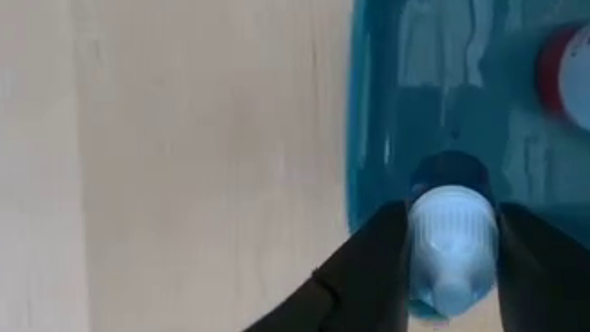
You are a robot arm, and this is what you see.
### Nearer to camera: the spot at pixel column 439, row 285, or the spot at pixel column 27, row 80? Answer in a sentence.
Pretty sure it's the spot at pixel column 439, row 285.

### Nearer to camera: the spot at pixel column 462, row 285, or the spot at pixel column 136, row 60? Answer in a sentence.
Pretty sure it's the spot at pixel column 462, row 285.

### Nearer to camera: the spot at pixel column 574, row 110, or the spot at pixel column 295, row 110? Answer in a sentence.
Pretty sure it's the spot at pixel column 574, row 110.

### Estimate depth: the spot at pixel column 298, row 260. Measure in mm. Tell me briefly.
197 millimetres.

### How far apart, point to point, are the spot at pixel column 462, row 285 and the spot at pixel column 574, row 110 (mm)? Answer in a sentence.
I'd say 88 millimetres.

